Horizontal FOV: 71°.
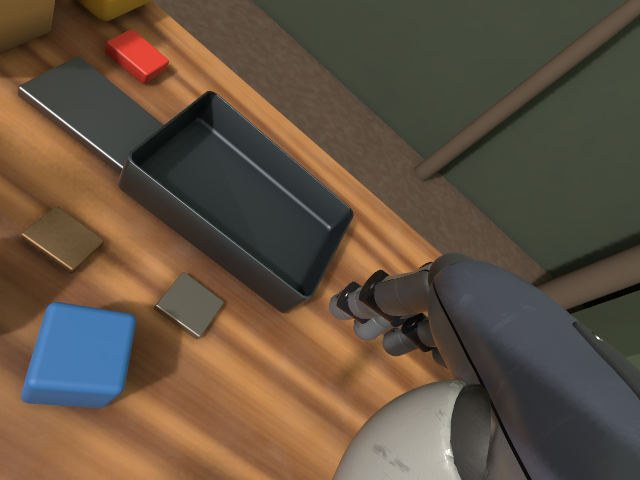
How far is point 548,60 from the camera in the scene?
208.8 centimetres

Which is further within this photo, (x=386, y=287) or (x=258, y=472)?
(x=258, y=472)

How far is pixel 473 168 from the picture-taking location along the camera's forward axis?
101.84 inches

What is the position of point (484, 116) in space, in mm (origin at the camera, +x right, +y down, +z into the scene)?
(804, -603, 2191)

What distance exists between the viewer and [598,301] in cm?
287.4

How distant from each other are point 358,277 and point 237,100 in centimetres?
28.2

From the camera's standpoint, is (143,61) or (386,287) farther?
(143,61)

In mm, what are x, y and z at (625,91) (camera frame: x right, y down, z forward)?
(1401, -681, 2056)

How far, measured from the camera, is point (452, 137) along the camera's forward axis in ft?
8.235

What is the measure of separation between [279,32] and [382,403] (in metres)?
2.344

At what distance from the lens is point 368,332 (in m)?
0.220

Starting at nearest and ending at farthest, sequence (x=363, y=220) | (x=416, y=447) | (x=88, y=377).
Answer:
(x=416, y=447) < (x=88, y=377) < (x=363, y=220)

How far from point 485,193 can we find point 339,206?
2.337m

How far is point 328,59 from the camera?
8.130 ft

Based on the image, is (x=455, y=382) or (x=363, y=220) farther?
(x=363, y=220)

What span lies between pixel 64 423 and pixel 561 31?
2344 mm

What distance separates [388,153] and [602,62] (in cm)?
105.4

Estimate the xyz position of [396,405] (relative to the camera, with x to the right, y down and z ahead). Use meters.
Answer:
(0.017, 0.037, 0.101)

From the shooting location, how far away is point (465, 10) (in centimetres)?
207.9

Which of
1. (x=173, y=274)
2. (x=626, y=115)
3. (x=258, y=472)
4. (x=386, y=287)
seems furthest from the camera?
(x=626, y=115)

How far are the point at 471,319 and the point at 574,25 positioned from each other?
2351 millimetres

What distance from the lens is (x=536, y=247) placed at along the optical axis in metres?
2.780

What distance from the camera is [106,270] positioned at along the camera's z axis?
0.400 m
